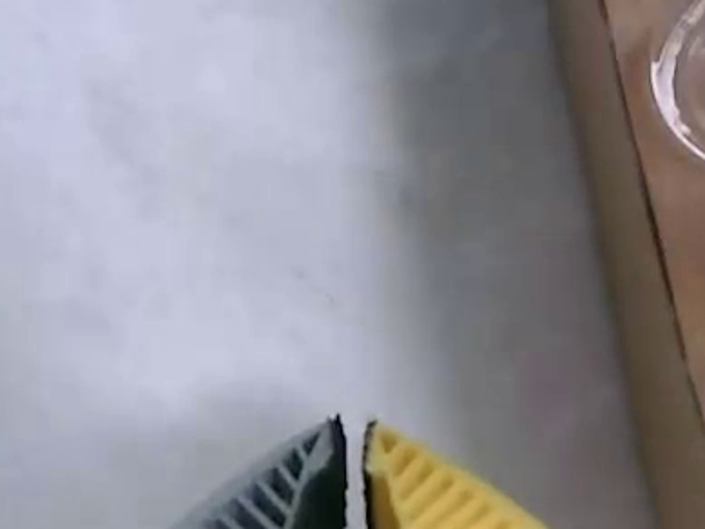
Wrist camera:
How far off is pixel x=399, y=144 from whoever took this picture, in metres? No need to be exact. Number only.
0.16
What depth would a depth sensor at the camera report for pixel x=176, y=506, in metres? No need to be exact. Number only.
0.15
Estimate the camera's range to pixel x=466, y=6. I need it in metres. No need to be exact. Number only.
0.16
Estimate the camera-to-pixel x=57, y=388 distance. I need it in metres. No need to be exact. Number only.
0.16
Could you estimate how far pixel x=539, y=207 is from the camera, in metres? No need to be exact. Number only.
0.15
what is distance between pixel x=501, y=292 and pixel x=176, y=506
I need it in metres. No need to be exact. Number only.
0.07
